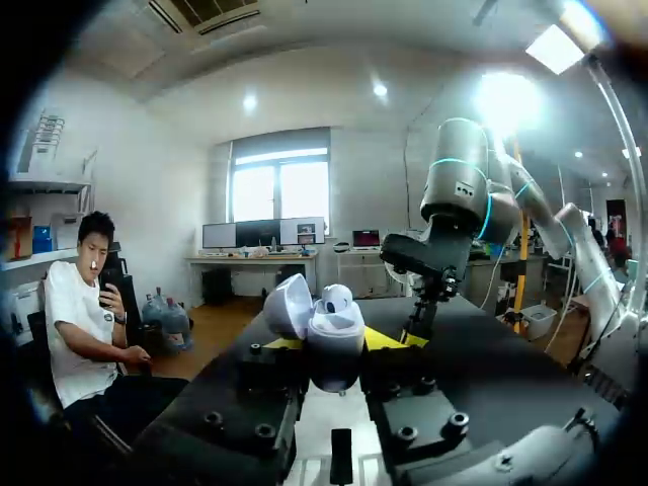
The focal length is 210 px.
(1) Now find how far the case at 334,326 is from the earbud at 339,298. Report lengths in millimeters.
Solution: approx. 16 millimeters
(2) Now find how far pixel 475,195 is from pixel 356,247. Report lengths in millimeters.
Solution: approx. 2407 millimeters
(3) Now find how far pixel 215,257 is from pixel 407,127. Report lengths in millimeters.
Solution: approx. 3220 millimeters
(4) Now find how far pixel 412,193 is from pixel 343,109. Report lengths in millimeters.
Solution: approx. 1485 millimeters
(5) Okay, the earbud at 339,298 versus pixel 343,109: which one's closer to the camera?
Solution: the earbud at 339,298
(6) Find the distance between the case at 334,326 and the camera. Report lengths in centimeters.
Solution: approx. 9.9 centimeters
